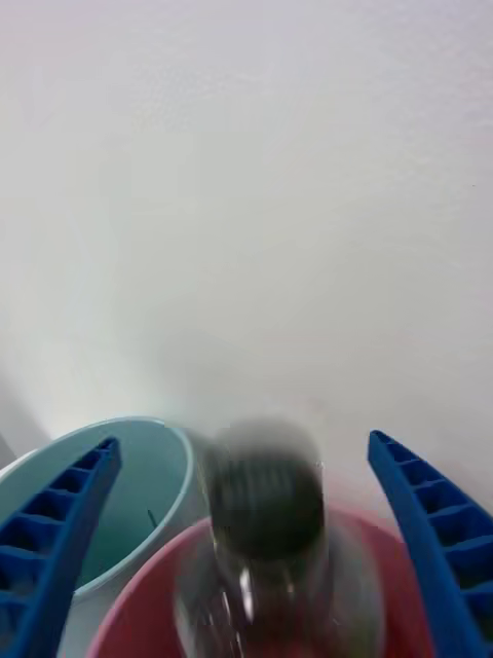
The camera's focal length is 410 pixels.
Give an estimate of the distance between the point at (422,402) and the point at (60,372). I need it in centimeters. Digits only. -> 43
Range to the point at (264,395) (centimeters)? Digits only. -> 26
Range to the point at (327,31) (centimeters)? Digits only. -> 14
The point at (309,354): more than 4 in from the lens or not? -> Yes.
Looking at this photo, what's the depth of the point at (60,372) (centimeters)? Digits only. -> 49
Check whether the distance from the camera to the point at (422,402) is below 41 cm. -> Yes.
